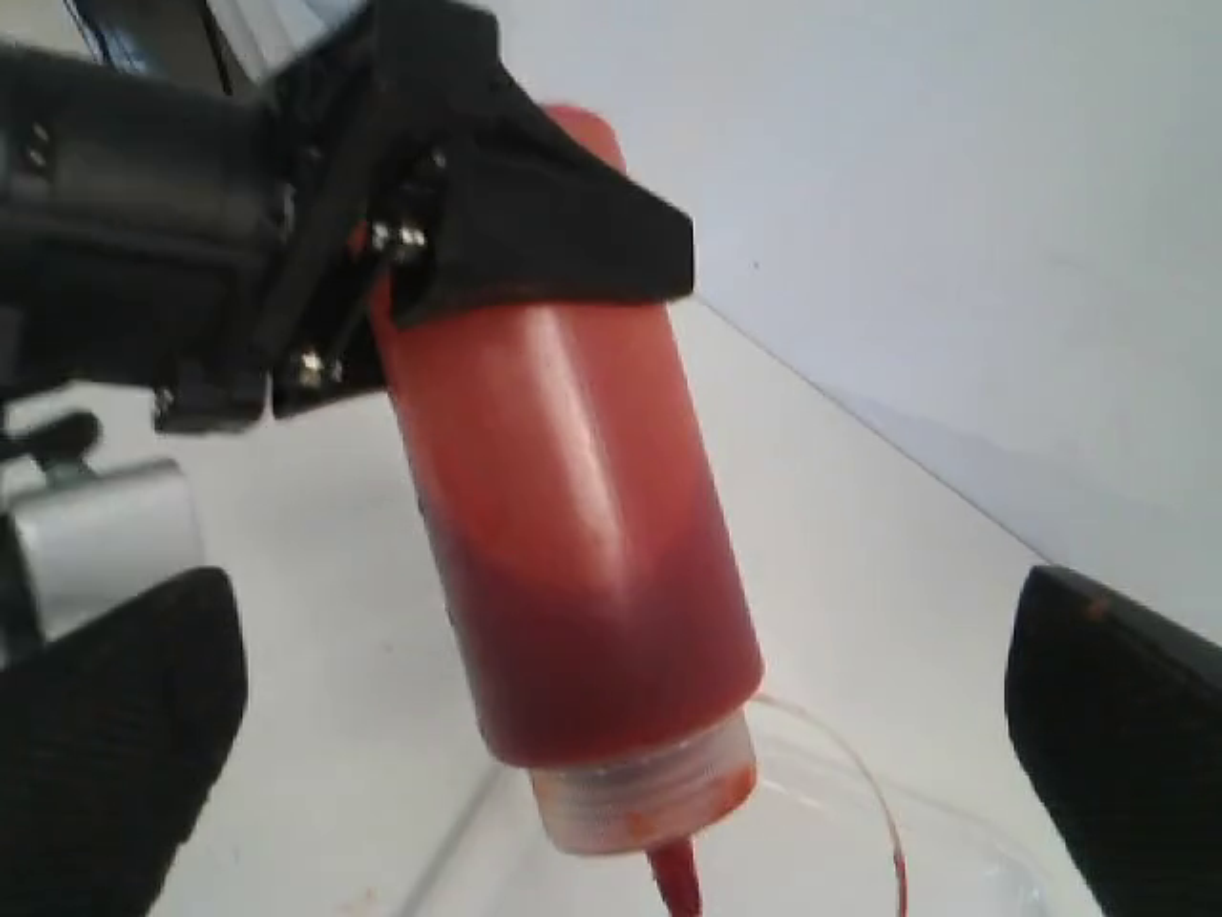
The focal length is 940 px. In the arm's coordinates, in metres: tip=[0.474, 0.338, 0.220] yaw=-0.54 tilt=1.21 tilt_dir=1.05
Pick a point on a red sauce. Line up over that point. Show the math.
Red sauce: at (602, 671)
Where the gripper would land: (621, 857)
Gap right in the image ≈ -0.003 m
Gap up in the image ≈ 0.021 m
Image right, in the arm's axes = (cos(yaw), sin(yaw)) = (cos(-0.54), sin(-0.54)) = (0.858, -0.514)
Image up, in the arm's axes = (-sin(yaw), cos(yaw)) = (0.514, 0.858)
Move = gap right · image right + gap up · image up = -0.003 · (0.858, -0.514) + 0.021 · (0.514, 0.858) = (0.008, 0.020) m
Target = tip + move = (0.474, 0.338) + (0.008, 0.020) = (0.482, 0.358) m
Distance to move = √(0.008² + 0.020²) = 0.022 m
Lined up already (within 0.02 m)? 0.022 ≥ 0.02, so no
